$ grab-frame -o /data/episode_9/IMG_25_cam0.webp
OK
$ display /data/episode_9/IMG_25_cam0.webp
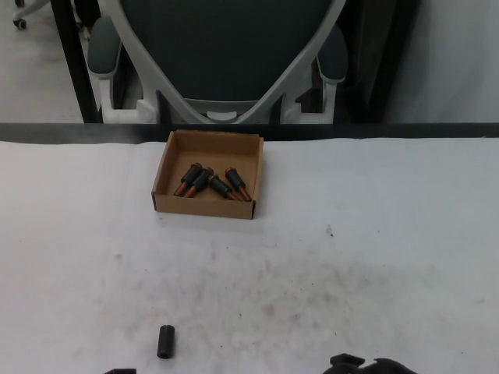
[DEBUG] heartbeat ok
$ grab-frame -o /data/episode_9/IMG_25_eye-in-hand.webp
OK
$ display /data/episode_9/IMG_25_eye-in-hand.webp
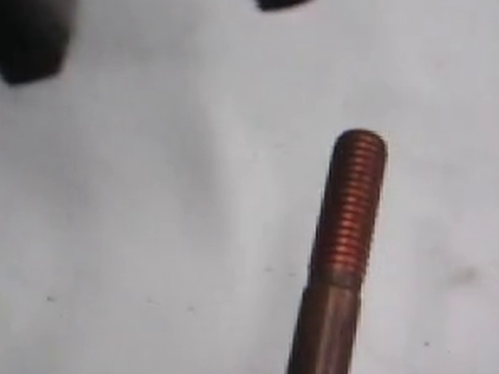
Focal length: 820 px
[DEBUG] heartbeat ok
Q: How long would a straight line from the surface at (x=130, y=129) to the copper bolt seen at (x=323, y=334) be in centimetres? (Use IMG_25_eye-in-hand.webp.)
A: 9.9 centimetres
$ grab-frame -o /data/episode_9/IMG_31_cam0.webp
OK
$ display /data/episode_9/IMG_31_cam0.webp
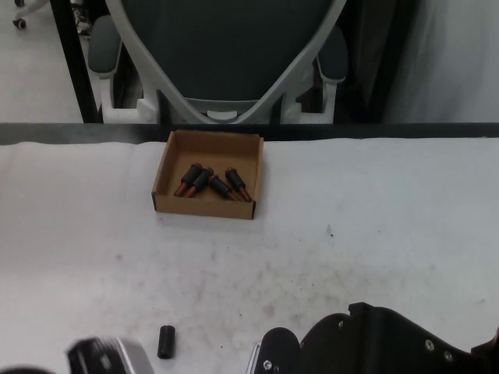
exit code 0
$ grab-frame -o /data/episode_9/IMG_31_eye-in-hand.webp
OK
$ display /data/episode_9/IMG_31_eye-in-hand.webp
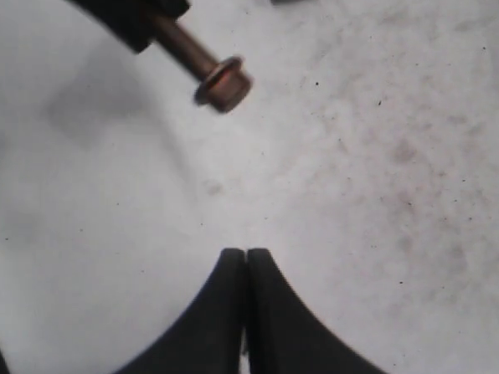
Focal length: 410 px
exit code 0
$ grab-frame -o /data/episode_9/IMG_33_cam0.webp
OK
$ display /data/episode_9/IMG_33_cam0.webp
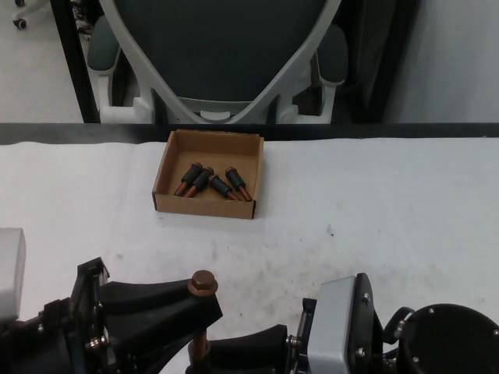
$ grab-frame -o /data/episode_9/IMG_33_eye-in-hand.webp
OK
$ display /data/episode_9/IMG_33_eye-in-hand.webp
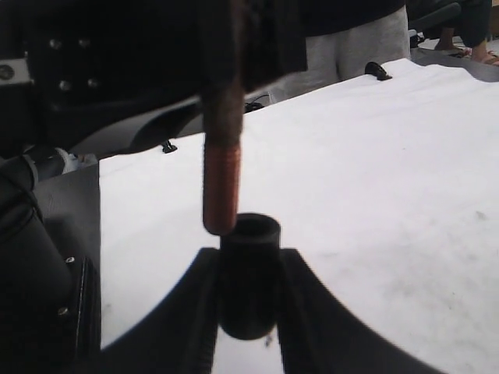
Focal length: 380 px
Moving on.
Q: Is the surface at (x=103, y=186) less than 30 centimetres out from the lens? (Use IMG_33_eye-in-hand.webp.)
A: no
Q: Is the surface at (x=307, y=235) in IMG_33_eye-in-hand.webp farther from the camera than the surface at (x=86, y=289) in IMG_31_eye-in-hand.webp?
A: yes
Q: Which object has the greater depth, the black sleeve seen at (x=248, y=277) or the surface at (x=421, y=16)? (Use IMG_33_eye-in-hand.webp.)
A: the surface at (x=421, y=16)
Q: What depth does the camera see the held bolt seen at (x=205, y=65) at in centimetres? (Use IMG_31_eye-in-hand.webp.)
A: 14.7 centimetres
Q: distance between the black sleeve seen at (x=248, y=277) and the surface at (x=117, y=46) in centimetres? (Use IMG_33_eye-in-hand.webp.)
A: 6.9 centimetres
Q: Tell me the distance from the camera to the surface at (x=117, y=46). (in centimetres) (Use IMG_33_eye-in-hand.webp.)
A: 9.6 centimetres
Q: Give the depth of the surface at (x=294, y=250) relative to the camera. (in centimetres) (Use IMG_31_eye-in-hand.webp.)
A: 24.5 centimetres
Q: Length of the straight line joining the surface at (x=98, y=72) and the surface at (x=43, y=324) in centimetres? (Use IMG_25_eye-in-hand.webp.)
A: 6.0 centimetres
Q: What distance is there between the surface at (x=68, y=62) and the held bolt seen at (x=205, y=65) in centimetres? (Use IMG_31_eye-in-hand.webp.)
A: 9.7 centimetres
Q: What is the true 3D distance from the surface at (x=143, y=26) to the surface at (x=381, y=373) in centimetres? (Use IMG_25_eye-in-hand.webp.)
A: 10.3 centimetres
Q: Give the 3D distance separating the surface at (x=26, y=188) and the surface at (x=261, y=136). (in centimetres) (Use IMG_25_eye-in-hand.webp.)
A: 5.7 centimetres
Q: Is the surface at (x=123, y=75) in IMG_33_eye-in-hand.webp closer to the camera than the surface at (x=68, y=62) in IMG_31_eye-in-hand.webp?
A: yes
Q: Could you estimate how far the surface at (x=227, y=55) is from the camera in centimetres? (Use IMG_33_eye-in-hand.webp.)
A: 6.9 centimetres
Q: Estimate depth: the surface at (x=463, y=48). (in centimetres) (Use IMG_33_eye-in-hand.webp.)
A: 272.9 centimetres
